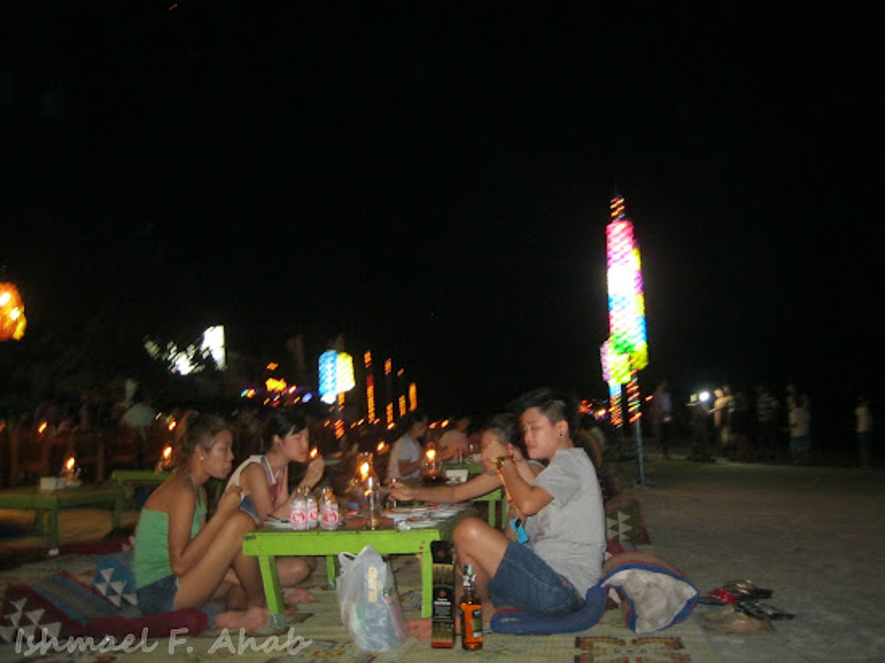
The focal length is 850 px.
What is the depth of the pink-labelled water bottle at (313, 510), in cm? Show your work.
Edge pixels: (311, 491), (313, 528)
Physical span ~ 22.3 cm
Span in the image = sqrt((313 - 311)**2 + (528 - 491)**2) = 37 px
Distance from the camera = focal length * physical span / span in the image = 850 * 22.3 / 37 = 512.3 cm
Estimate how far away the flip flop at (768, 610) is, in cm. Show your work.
Edge pixels: (734, 605), (794, 618)
Physical span ~ 38.4 cm
Span in the image = sqrt((794 - 734)**2 + (618 - 605)**2) = 61 px
Distance from the camera = focal length * physical span / span in the image = 850 * 38.4 / 61 = 535.1 cm
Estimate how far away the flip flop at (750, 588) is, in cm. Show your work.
Edge pixels: (721, 586), (773, 592)
Physical span ~ 35.5 cm
Span in the image = sqrt((773 - 721)**2 + (592 - 586)**2) = 52 px
Distance from the camera = focal length * physical span / span in the image = 850 * 35.5 / 52 = 580.3 cm
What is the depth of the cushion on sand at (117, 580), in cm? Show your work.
Edge pixels: (122, 551), (121, 609)
Physical span ~ 34.6 cm
Span in the image = sqrt((122 - 121)**2 + (609 - 551)**2) = 58 px
Distance from the camera = focal length * physical span / span in the image = 850 * 34.6 / 58 = 507.1 cm
